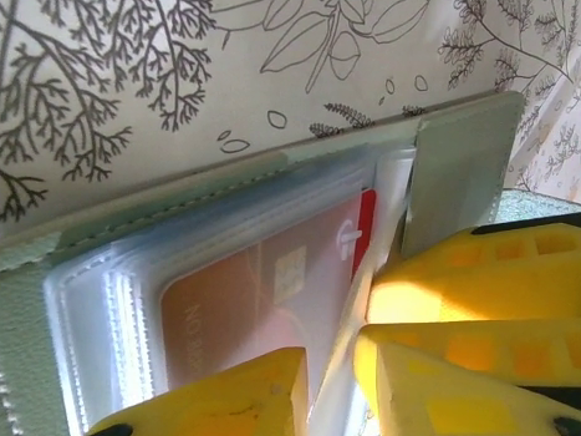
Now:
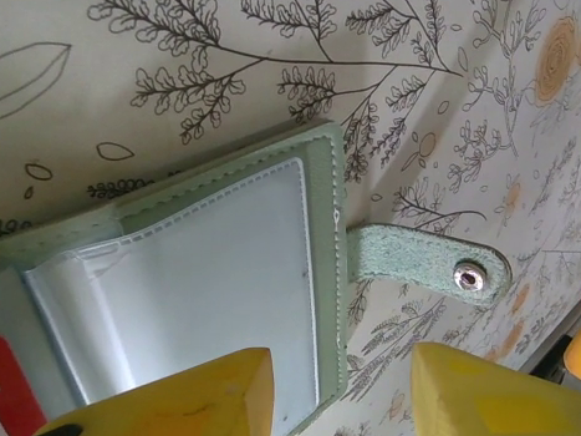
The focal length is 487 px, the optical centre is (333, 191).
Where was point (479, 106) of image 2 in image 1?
[574, 111]
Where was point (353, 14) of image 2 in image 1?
[539, 17]
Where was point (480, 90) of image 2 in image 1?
[578, 98]
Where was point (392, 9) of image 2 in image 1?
[556, 19]
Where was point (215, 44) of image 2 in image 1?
[481, 20]
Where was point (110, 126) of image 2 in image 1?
[424, 64]
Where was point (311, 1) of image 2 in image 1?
[525, 2]
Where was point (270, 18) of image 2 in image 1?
[506, 8]
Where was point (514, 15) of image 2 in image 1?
out of view
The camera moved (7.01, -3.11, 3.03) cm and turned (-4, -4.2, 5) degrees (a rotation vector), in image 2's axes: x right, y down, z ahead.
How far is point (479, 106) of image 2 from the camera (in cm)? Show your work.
Match in image 1: (574, 111)
Lens distortion: small
Without the rotation = (574, 111) rotated by (4, 4.2, -5) degrees = (614, 48)
Disparity in x = 614 − 479 = 135 px
Pixels from centre = 614 − 333 = 281 px
Depth = (focal length × move right − pixels from centre × move ahead) / disparity = (487 × 7.01 − 281 × 3.03) / 135 = (3413.87 − 851.43) / 135 = 2562.44 / 135 = 19.0 cm
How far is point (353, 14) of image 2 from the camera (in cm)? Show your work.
Match in image 1: (539, 17)
Lens distortion: small
Without the rotation = (539, 17) rotated by (4, 4.2, -5) degrees = (571, -49)
Disparity in x = 571 − 353 = 218 px
Pixels from centre = 571 − 333 = 238 px
Depth = (focal length × move right − pixels from centre × move ahead) / disparity = (487 × 7.01 − 238 × 3.03) / 218 = (3413.87 − 721.14) / 218 = 2692.73 / 218 = 12.4 cm
